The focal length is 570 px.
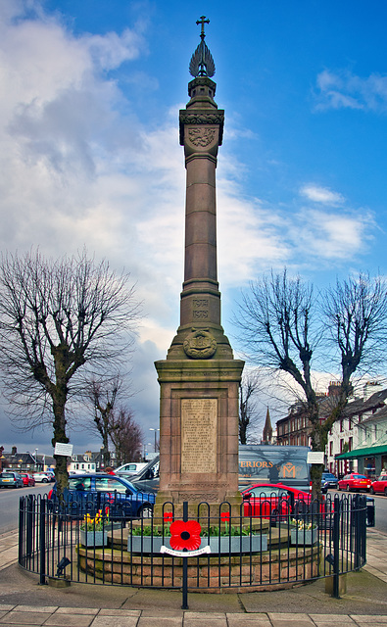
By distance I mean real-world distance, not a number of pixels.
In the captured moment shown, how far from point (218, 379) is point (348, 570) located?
3844 millimetres

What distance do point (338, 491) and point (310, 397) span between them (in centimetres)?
2622

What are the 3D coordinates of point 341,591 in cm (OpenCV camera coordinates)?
(210, 394, 808)

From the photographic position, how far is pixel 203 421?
1060 cm

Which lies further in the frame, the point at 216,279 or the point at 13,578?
the point at 216,279

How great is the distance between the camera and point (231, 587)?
7.81 meters

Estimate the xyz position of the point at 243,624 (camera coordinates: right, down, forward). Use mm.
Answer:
(560, 3484, 6371)

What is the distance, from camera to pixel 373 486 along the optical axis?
40.7 m

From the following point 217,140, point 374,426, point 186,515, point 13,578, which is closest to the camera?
point 186,515

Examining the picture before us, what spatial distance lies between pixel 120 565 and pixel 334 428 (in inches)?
2887

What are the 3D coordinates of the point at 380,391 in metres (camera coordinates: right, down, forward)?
(21.59, 8.99, 65.62)

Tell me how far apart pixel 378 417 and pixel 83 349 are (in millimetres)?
44757

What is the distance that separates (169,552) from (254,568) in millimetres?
1687

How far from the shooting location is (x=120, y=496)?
1859 centimetres

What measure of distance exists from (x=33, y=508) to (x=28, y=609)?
7.35 feet

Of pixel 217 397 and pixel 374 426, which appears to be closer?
pixel 217 397

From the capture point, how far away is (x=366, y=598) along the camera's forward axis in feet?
26.2

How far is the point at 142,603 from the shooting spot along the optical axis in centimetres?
725

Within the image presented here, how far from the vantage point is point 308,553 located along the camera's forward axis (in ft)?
30.0

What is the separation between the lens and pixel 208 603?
23.9ft

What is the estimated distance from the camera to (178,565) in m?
8.00

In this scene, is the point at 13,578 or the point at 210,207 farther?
the point at 210,207

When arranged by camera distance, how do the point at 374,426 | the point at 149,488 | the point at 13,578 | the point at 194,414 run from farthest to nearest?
1. the point at 374,426
2. the point at 149,488
3. the point at 194,414
4. the point at 13,578
